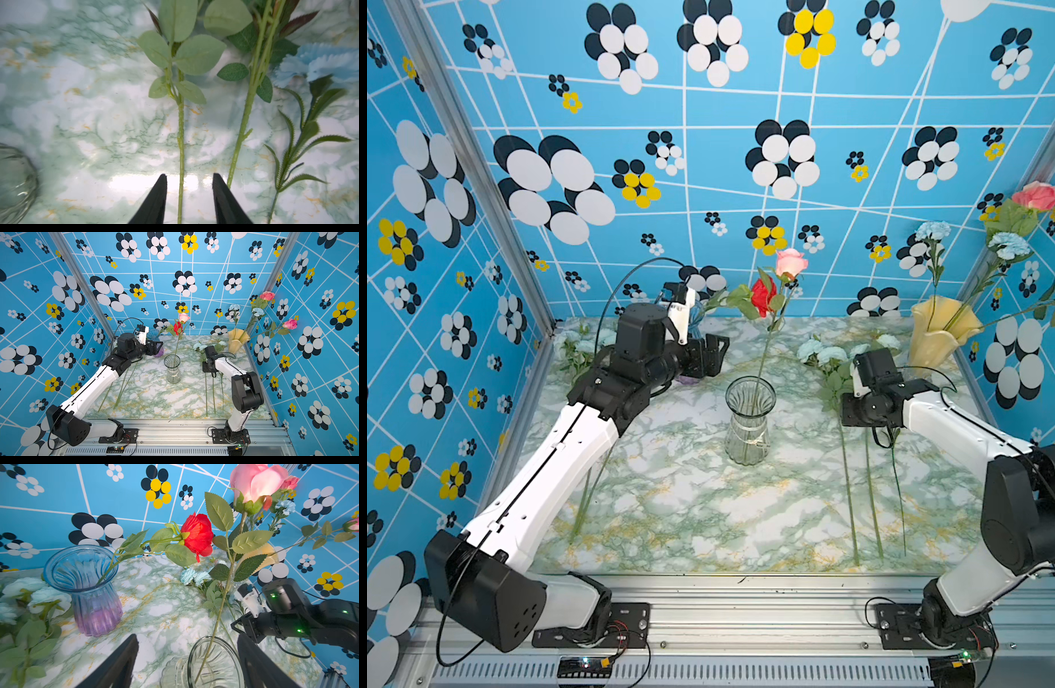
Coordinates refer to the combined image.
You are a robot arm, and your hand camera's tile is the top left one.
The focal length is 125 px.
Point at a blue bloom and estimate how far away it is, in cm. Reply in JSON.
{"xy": [320, 64], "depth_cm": 10.2}
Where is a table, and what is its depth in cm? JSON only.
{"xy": [87, 116], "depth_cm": 15.2}
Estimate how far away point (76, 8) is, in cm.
14.3
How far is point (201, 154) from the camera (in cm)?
15.3
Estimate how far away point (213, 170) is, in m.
0.154
